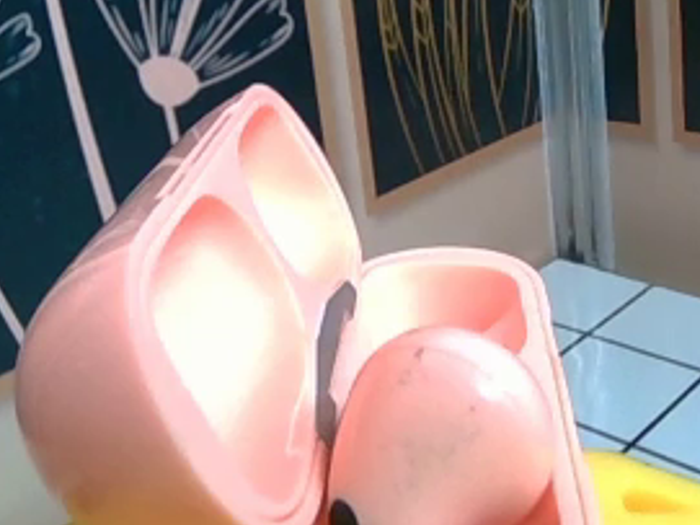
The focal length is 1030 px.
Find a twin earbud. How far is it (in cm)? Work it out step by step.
Pixel: (442, 459)
Edges: (330, 454), (548, 478)
Size in the image = √((548 − 330)² + (478 − 454)²) = 219 px
Actual size ≈ 1.6 cm
Distance from the camera = focal length × actual size ÷ size in the image = 1030 × 1.6 ÷ 219 = 7.5 cm
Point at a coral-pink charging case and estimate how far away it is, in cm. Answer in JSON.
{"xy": [207, 451], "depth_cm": 6.1}
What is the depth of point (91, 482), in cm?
6.2
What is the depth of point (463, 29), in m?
0.822
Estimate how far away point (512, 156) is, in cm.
89.3
